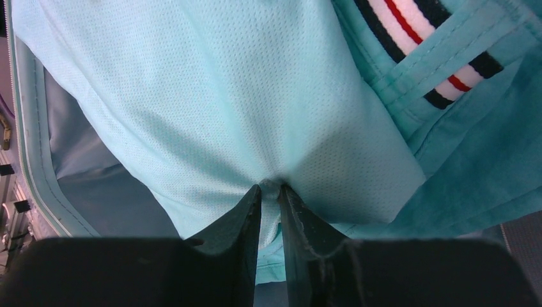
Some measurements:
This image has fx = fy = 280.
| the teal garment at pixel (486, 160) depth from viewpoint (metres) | 0.10 |
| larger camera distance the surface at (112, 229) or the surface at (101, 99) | surface at (112, 229) |
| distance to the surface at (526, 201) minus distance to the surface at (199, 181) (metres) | -0.05 |
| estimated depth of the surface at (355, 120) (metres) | 0.10 |
